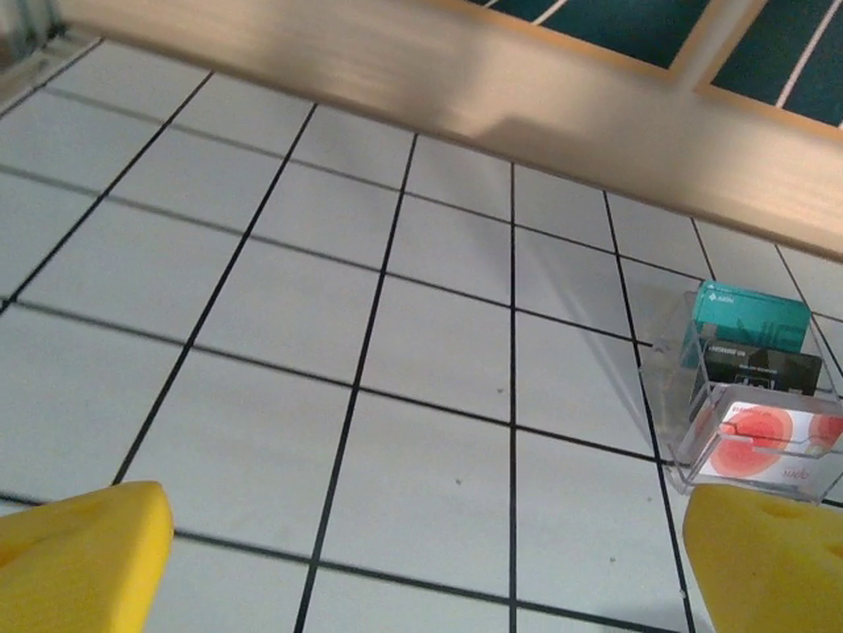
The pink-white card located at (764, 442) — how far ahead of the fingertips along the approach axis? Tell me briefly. It's 183 millimeters.
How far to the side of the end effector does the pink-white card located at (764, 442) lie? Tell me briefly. That's 210 millimeters to the right.
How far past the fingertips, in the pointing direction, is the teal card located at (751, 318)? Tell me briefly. 245 millimeters or so.
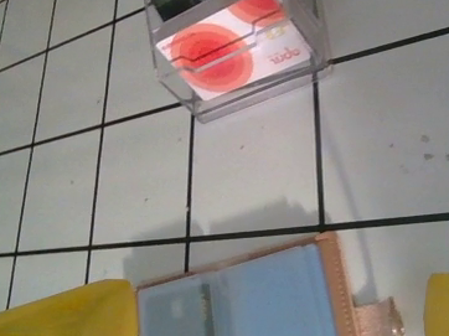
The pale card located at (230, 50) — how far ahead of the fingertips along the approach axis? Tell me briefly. It's 225 millimeters.
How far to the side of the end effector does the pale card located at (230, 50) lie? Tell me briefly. That's 25 millimeters to the left.
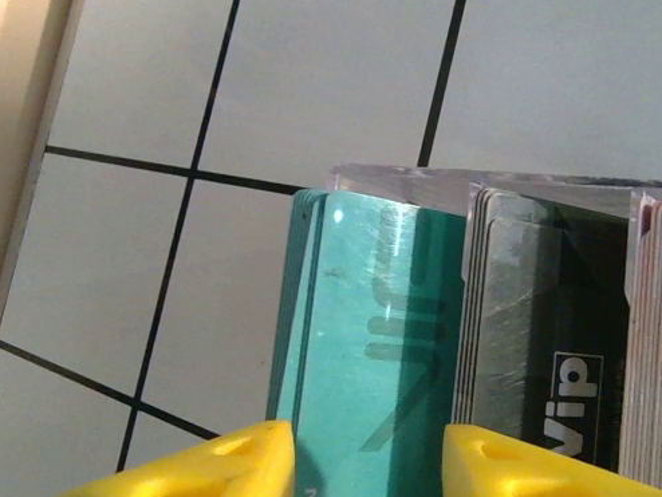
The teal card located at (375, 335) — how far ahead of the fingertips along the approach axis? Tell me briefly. It's 29 millimeters.
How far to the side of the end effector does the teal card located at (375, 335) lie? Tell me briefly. That's 2 millimeters to the right.
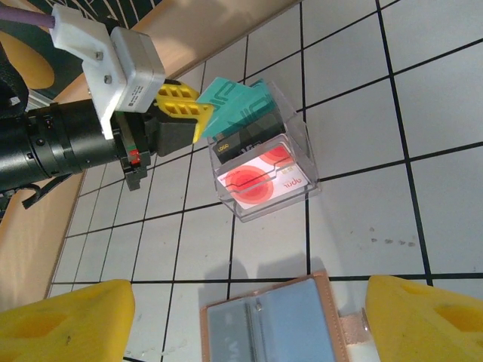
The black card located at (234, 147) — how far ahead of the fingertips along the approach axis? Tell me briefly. It's 256 millimeters.
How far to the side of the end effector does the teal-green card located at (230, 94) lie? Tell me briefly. That's 14 millimeters to the left.
